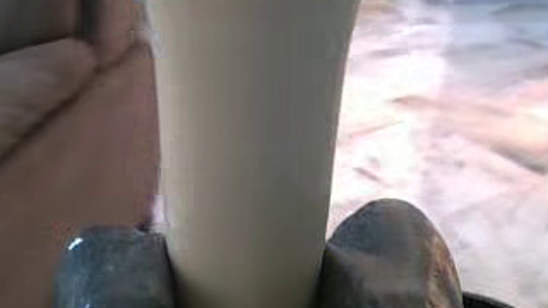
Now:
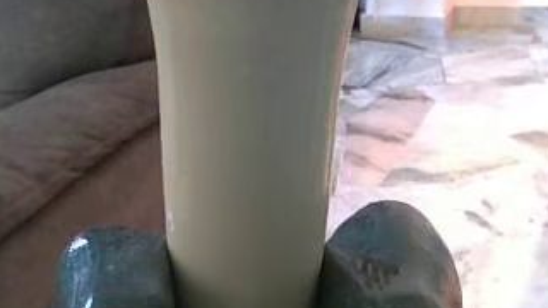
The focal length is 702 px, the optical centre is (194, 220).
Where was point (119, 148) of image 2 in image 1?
[47, 117]
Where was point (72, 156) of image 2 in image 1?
[11, 123]
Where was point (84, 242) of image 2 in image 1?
on the gripper
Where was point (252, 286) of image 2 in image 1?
moved
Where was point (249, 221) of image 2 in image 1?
moved
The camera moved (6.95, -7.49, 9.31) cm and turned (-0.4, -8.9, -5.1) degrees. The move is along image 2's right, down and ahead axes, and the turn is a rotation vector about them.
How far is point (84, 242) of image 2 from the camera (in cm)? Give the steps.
Match in image 1: it moves with the camera, so can't triangulate
Depth ~ 10.2 cm
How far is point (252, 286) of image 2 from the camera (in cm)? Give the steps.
Match in image 1: it moved, so can't triangulate
Depth ~ 8.5 cm
